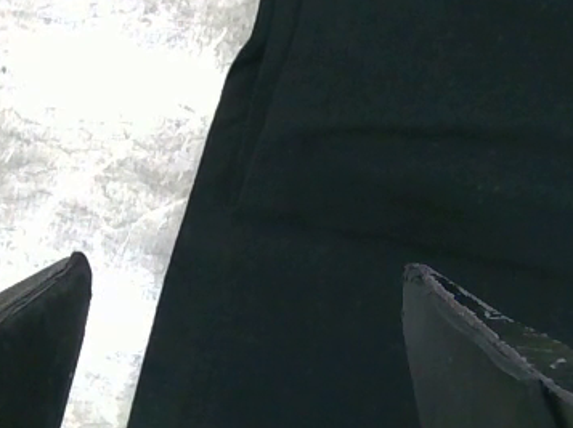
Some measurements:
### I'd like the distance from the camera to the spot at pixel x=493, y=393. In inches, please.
About 3.6 inches

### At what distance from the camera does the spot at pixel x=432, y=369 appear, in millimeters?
About 124 millimeters

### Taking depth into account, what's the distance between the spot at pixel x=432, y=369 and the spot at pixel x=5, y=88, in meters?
About 0.215 meters

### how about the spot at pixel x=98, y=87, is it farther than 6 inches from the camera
Yes

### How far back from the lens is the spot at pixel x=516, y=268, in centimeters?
About 28.4 centimeters

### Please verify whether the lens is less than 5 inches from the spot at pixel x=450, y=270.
No

